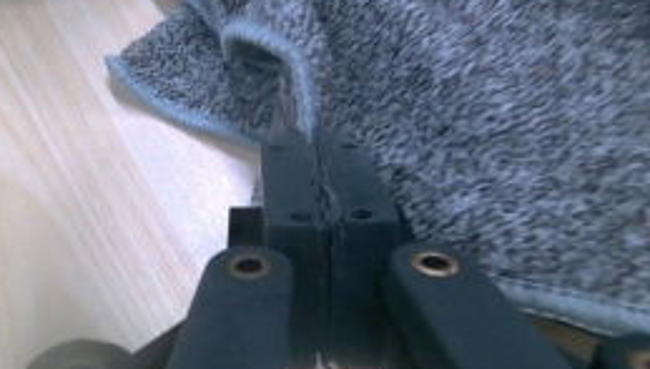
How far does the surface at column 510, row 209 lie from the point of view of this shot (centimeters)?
Estimated at 10.3 centimeters.
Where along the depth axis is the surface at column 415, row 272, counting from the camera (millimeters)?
I'd estimate 72 millimeters.
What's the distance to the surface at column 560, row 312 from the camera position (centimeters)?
Close to 9.2 centimeters.
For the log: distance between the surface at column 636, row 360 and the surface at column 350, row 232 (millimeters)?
Looks like 36 millimeters.
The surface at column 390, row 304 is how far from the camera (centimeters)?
Close to 7.4 centimeters.
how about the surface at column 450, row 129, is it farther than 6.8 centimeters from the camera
Yes.
